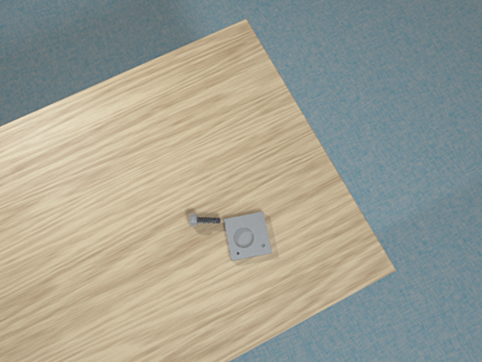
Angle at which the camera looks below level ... 74°
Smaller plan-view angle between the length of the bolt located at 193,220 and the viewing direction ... 89°
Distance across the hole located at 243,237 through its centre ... 3.4 cm
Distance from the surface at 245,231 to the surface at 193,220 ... 9.0 cm
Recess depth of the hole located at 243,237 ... 0.7 cm
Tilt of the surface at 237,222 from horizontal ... 0°
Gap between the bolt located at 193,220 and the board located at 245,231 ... 0.4 cm
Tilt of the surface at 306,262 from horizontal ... 0°
